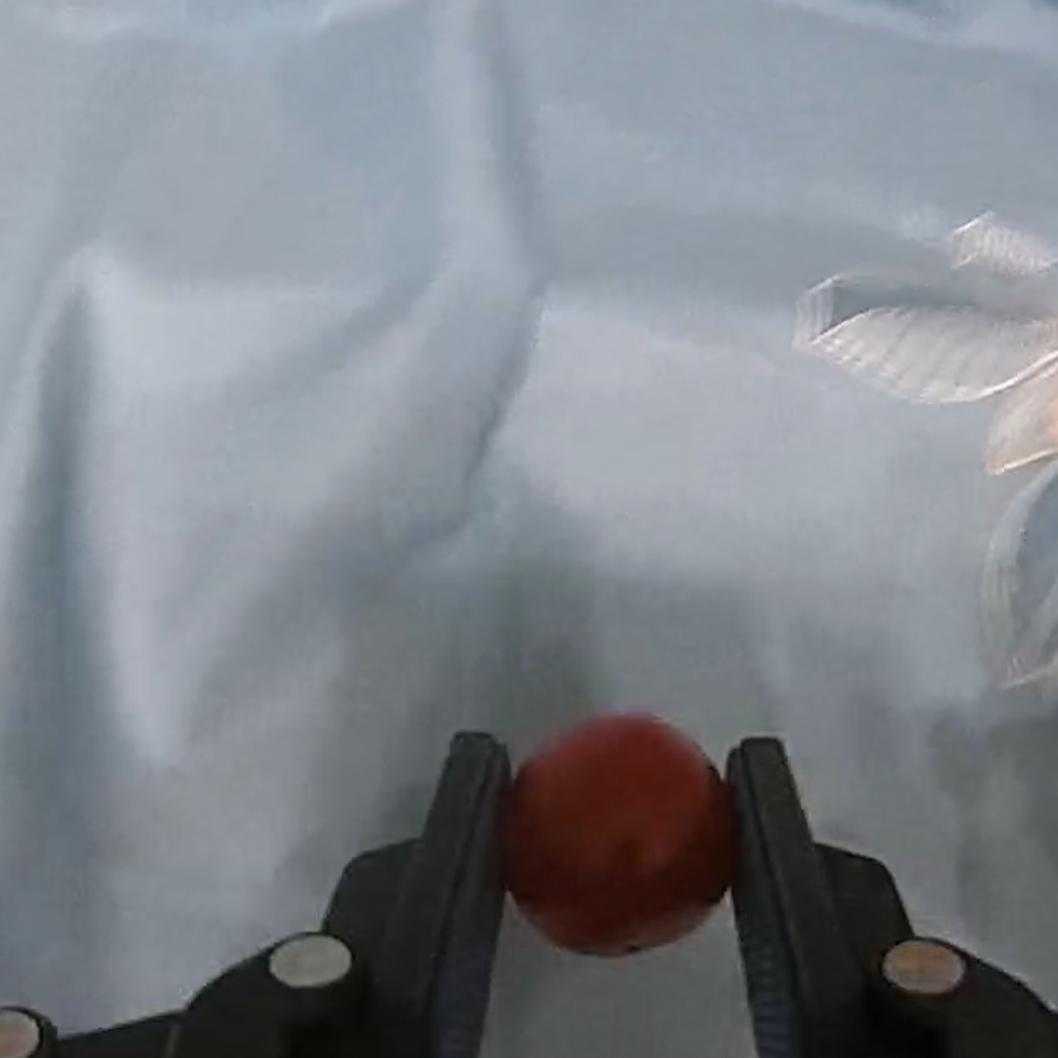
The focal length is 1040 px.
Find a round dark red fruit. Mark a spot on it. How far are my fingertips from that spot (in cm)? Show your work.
Where the fingertips would meet: at (627, 781), depth ~ 13.1 cm
Round dark red fruit: at (621, 825), depth ~ 10.8 cm
Ahead = object depth - fingertip depth = 10.8 - 13.1 = -2.3 cm
Right of the fingertips ~ -0.1 cm
Down from the fingertips ~ -0.1 cm
Total distance = sqrt(ahead**2 + right**2 + down**2) = sqrt((-2.3)**2 + (-0.1)**2 + (-0.1)**2) = 2.3 cm
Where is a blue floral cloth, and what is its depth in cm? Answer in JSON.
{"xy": [404, 208], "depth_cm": 24.9}
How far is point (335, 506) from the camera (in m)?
0.214
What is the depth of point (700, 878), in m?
0.108
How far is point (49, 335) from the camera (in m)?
0.201
